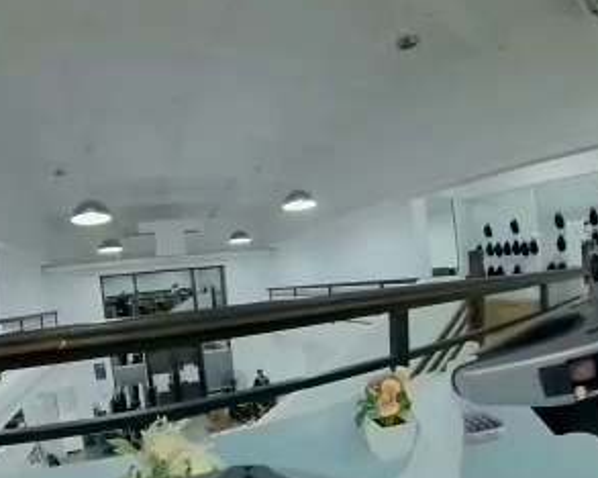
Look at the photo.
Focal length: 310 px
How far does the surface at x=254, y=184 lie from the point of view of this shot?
581 cm

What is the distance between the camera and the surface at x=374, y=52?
321 cm

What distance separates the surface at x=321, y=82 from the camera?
365 cm

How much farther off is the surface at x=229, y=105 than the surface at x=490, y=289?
250 cm

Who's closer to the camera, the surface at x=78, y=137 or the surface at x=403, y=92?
the surface at x=78, y=137

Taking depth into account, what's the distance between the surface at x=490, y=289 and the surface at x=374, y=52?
294 cm

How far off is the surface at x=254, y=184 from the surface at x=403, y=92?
298 cm

